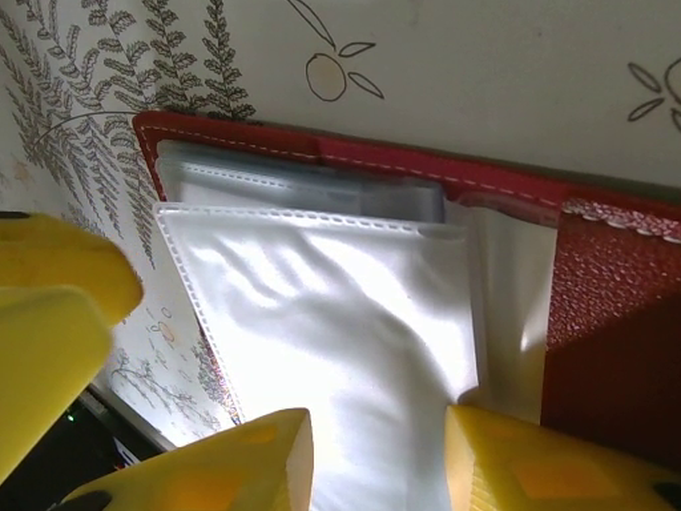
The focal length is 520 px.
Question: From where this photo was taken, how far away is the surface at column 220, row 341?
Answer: 14 cm.

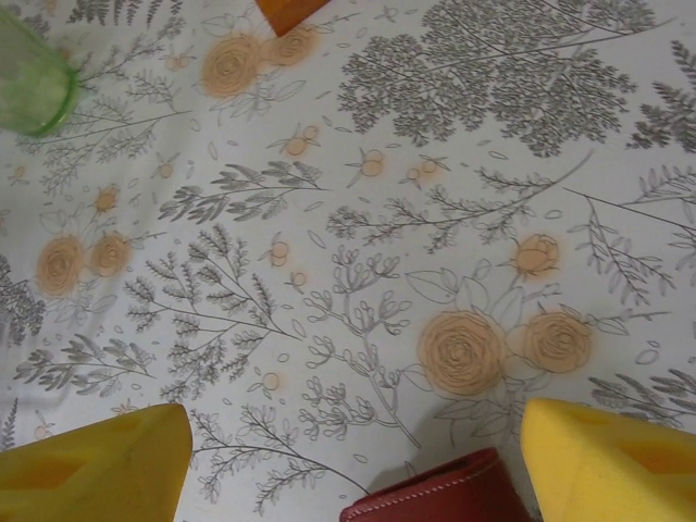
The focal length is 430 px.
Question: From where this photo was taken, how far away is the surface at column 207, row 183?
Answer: 26 cm.

